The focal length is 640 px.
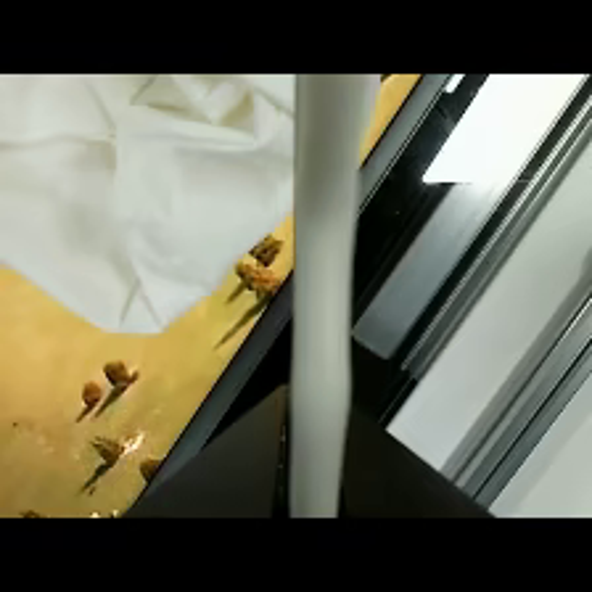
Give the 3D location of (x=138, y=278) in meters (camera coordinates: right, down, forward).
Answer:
(-0.065, -0.013, 0.302)

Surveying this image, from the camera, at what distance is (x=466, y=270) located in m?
0.35

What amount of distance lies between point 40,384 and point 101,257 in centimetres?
7.4

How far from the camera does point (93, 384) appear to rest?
0.32 m

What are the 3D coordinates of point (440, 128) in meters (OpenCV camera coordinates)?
(0.086, -0.093, 0.331)

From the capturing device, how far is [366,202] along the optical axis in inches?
13.14

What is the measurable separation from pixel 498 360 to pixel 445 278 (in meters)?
0.05

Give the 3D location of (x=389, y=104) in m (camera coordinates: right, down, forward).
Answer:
(0.058, -0.102, 0.323)

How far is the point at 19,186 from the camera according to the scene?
29.1 cm

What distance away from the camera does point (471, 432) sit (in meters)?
0.35

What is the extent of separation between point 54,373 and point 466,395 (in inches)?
8.54

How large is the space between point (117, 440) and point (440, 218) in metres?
0.21

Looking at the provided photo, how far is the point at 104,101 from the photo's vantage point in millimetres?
287

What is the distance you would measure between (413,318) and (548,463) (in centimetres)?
11.1

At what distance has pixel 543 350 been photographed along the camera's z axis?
0.34m

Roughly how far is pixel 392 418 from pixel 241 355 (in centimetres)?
8.8

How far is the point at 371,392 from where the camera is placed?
0.34 m

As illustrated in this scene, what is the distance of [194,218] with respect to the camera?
11.43 inches
